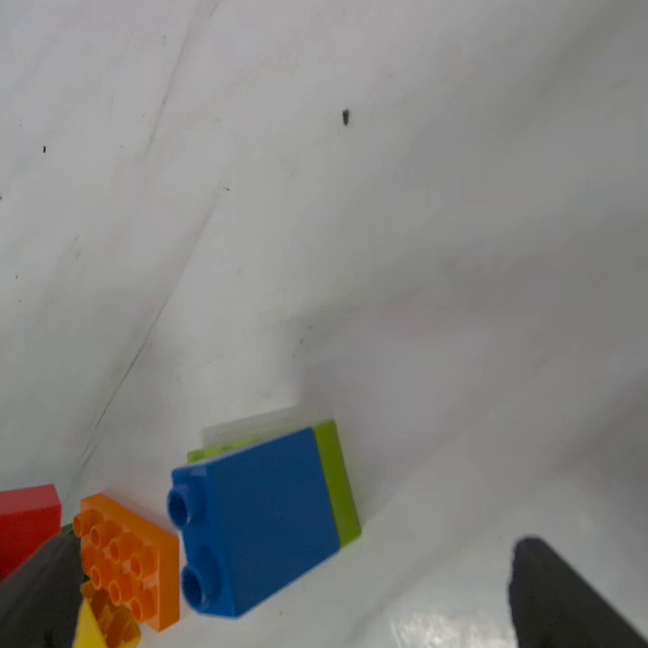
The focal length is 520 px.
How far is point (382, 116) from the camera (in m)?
0.143
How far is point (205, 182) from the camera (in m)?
0.193
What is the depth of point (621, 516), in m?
0.107
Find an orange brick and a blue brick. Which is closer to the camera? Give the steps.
Orange brick: at (131, 554), depth ~ 21.2 cm
Blue brick: at (251, 502), depth ~ 12.2 cm
Comparison: 12.2 < 21.2
Closer to the camera: blue brick
